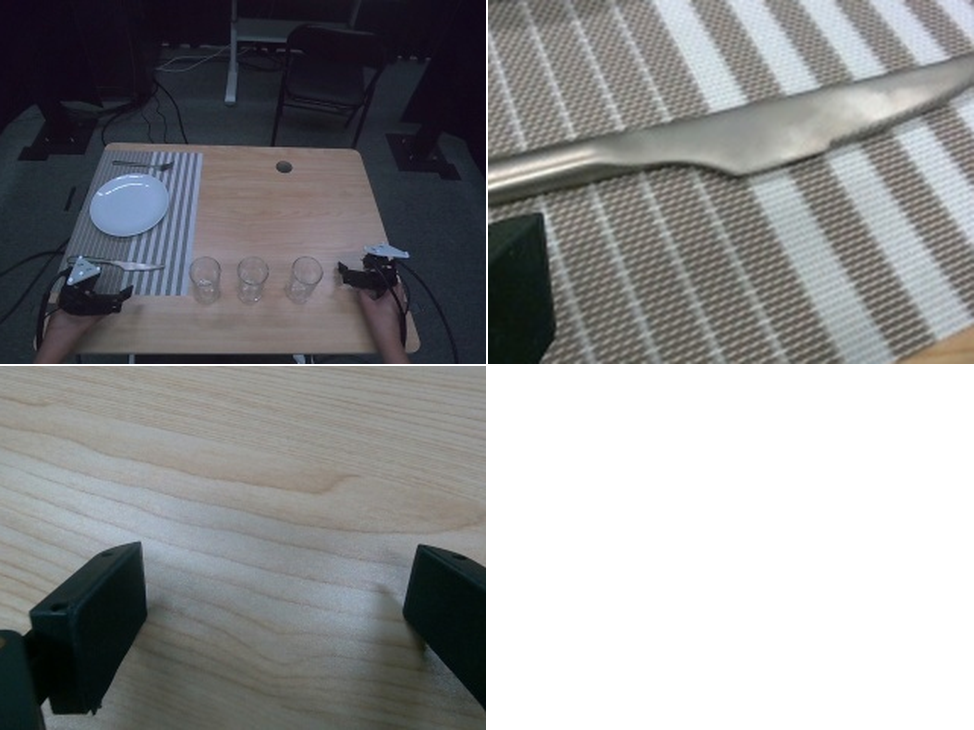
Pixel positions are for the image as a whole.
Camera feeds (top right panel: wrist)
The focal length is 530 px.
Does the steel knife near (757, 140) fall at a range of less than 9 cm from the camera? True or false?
false
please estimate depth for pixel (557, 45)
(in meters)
0.164
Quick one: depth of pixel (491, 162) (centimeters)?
13.5
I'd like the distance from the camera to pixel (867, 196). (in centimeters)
14.0
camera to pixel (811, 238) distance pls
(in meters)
0.133
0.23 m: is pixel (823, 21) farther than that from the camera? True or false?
false
